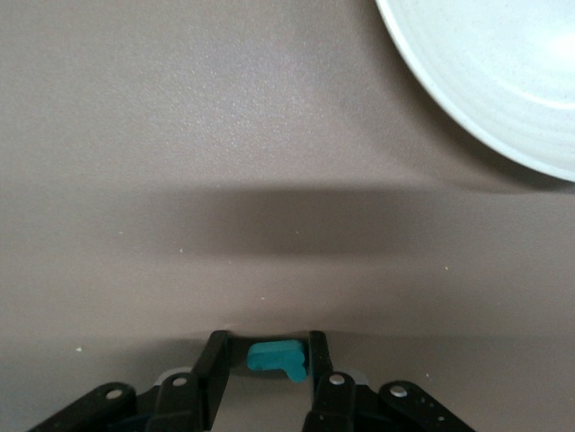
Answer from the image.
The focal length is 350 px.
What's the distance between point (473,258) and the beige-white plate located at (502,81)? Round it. Roughly 7 centimeters
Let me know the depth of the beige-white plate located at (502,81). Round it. Roughly 13 centimeters
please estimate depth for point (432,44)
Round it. Roughly 12 centimeters
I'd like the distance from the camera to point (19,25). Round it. Roughly 13 centimeters
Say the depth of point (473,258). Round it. Roughly 15 centimeters
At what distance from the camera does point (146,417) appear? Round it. Roughly 10 centimeters
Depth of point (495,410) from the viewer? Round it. Roughly 16 centimeters
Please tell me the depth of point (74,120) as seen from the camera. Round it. Roughly 14 centimeters
